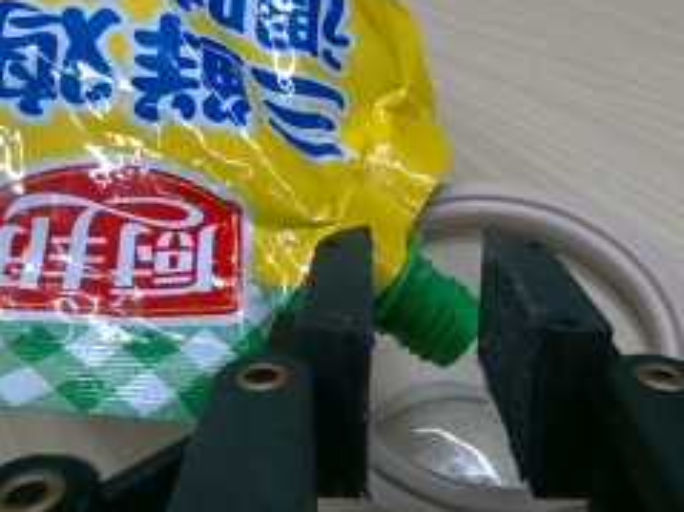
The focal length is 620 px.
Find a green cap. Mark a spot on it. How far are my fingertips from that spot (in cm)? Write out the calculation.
Where the fingertips would meet: at (422, 287), depth ~ 11.2 cm
Green cap: at (427, 307), depth ~ 10.8 cm
Forward = object depth - fingertip depth = 10.8 - 11.2 = -0.4 cm
Right of the fingertips ~ 0.1 cm
Down from the fingertips ~ 0.3 cm
Total distance = sqrt(forward**2 + right**2 + down**2) = sqrt((-0.4)**2 + 0.1**2 + 0.3**2) = 0.5 cm
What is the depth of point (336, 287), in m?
0.081
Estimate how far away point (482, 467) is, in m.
0.191
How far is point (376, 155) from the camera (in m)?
0.125
